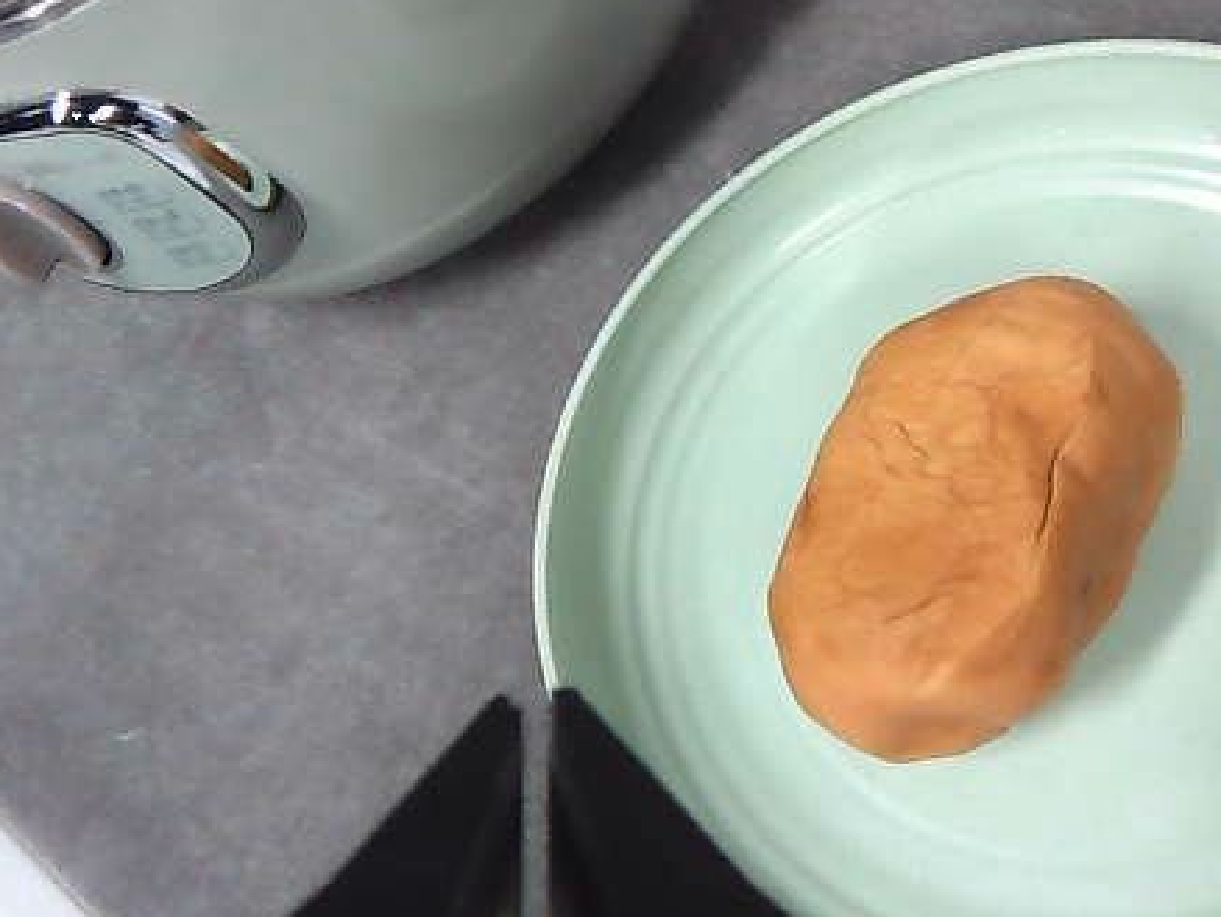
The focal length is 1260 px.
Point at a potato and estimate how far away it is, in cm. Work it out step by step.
Position in the image: (985, 514)
Edge pixels: (875, 752), (1072, 279)
Size in pixels = sqrt((1072 - 875)**2 + (752 - 279)**2) = 512 px
Actual size ~ 8.9 cm
Depth = focal length * actual size / size in pixels = 1260 * 8.9 / 512 = 21.9 cm
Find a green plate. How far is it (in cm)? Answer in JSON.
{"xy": [728, 327], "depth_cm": 29.2}
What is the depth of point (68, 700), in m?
0.361
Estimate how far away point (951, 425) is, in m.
0.212
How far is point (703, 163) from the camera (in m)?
0.324
